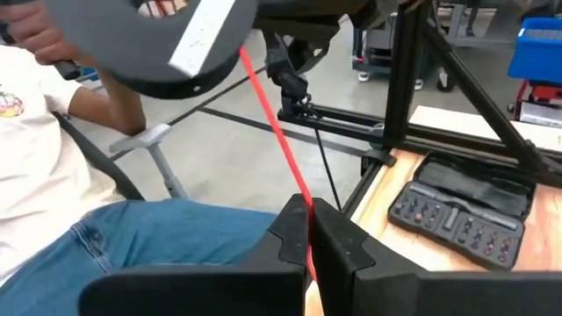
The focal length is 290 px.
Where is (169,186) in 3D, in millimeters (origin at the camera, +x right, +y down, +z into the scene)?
(-371, 89, 927)

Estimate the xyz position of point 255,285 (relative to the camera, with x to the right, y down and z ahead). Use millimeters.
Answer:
(-3, 16, 35)

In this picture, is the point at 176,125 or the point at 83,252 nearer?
the point at 83,252

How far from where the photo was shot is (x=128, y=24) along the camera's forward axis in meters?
0.090

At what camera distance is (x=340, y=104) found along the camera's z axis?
219.2 centimetres

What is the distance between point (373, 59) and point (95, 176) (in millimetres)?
2222

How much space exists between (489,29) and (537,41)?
2.975 ft

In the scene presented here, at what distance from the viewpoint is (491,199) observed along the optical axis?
0.426 meters

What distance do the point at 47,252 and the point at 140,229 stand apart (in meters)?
0.176

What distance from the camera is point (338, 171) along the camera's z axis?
1.629 m

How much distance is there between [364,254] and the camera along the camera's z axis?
0.064m

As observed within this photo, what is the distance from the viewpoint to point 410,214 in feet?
1.357

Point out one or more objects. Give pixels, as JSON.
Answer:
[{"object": "red cord", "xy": [278, 132]}]

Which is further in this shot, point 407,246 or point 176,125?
point 176,125

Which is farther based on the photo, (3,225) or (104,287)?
(3,225)

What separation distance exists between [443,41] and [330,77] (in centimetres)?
225.7

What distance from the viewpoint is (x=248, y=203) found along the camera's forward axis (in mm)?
1533

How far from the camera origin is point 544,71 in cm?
142.2
